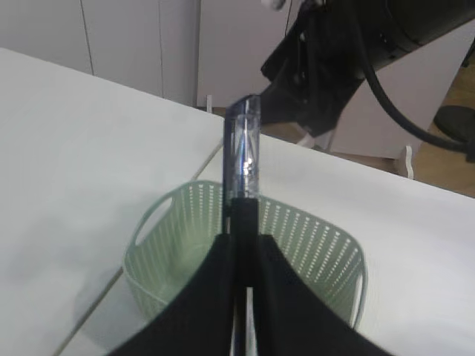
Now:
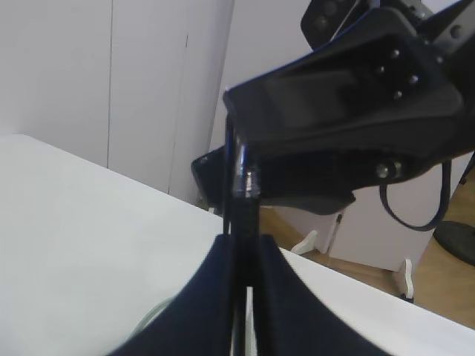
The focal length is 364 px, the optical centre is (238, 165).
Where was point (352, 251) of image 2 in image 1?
[352, 143]
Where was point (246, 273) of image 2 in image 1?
on the gripper
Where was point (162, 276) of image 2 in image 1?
[164, 175]
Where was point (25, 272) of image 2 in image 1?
[24, 182]
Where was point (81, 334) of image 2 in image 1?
[90, 233]
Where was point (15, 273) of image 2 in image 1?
[15, 184]
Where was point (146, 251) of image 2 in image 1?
[144, 153]
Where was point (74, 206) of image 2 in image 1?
[63, 115]
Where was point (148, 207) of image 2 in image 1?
[140, 110]
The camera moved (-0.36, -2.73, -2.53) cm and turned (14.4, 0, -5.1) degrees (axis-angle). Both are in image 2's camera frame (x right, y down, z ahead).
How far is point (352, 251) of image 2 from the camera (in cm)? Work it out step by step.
In image 1: (352, 143)
Lens distortion: small
Corrected for the turn = (352, 143) rotated by (-14.4, 0, 5.1) degrees = (352, 246)
Parallax in y = 246 - 251 = -5 px, too small to triangulate
Estimated depth: about 181.5 cm
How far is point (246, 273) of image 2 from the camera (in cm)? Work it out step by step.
In image 1: it moves with the camera, so can't triangulate
Estimated depth: about 10.4 cm
